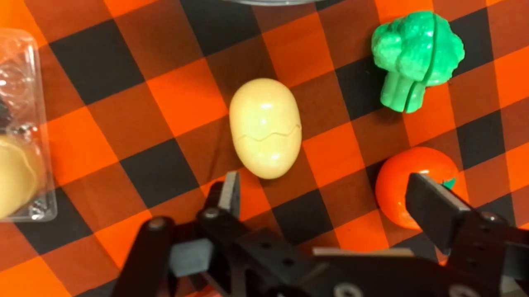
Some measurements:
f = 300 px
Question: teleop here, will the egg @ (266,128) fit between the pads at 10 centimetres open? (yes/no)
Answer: Yes

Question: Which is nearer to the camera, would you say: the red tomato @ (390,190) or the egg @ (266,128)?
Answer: The egg sits closer.

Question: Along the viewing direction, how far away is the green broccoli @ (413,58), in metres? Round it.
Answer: It's 0.17 metres away.

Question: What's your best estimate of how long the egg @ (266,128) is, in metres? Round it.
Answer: I'd say 0.06 metres.

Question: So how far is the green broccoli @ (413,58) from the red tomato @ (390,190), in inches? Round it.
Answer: The distance is about 4 inches.

